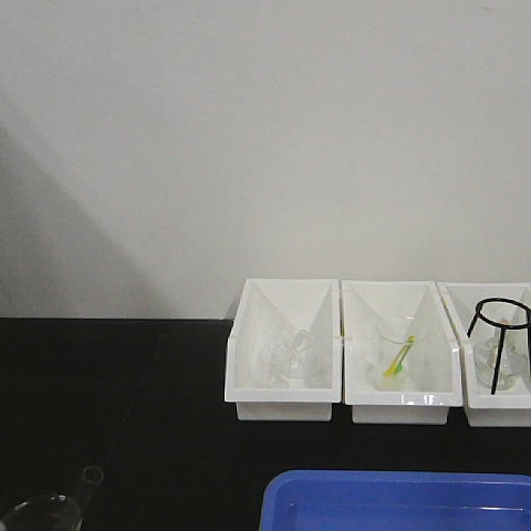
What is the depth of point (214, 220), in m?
0.922
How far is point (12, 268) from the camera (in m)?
0.966
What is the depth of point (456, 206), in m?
0.903
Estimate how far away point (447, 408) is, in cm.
72.4
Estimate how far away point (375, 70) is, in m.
0.823
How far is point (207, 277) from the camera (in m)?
0.967
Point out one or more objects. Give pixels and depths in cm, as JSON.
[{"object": "small beaker in middle bin", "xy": [392, 332], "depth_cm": 90.5}, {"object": "black wire tripod stand", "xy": [477, 316], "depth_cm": 89.0}, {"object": "green plastic spatula", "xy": [397, 365], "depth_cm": 83.1}]
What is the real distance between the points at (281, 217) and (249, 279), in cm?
13.0
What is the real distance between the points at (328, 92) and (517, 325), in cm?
49.0
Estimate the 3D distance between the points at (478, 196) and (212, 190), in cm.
43.8
